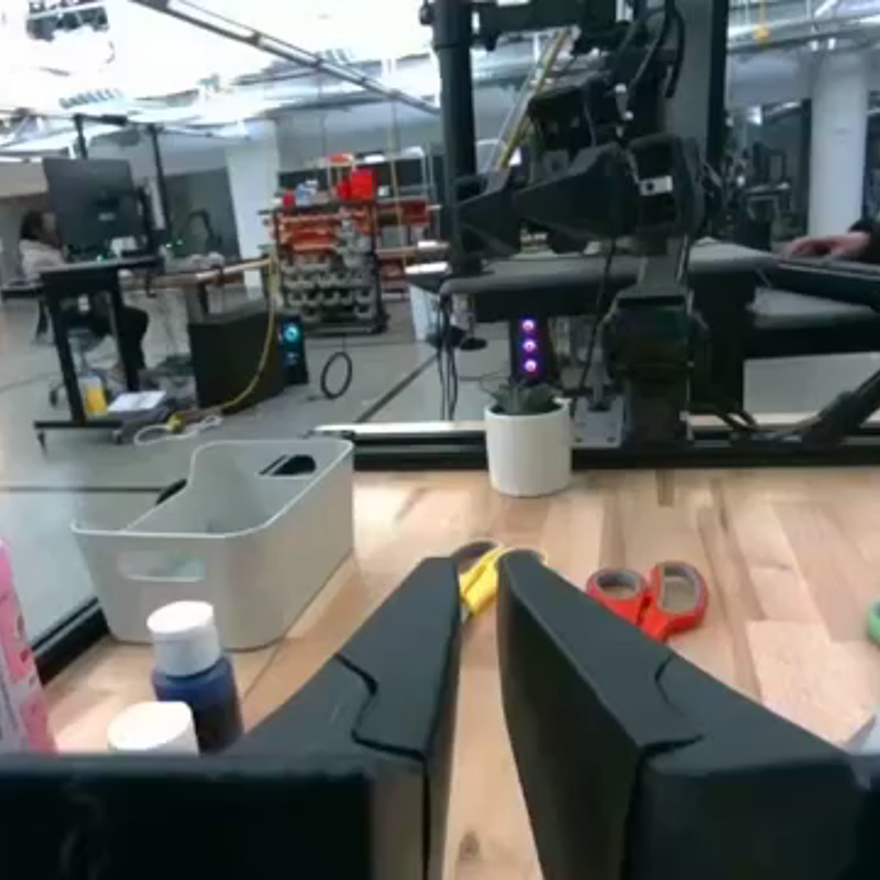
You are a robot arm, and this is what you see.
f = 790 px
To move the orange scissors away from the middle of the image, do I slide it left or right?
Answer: right
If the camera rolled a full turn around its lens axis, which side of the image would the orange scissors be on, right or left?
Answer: right
